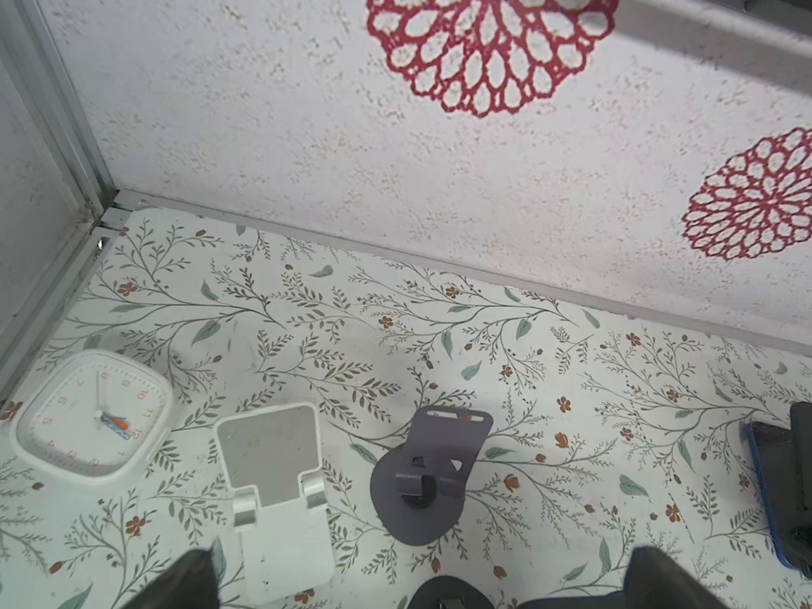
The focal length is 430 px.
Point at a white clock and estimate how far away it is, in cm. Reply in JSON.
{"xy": [88, 430], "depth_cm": 32.8}
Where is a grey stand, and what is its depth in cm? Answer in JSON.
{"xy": [437, 467], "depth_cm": 33.7}
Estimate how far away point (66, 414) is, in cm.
32.7
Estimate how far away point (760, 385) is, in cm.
53.4
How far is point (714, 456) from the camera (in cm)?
46.8
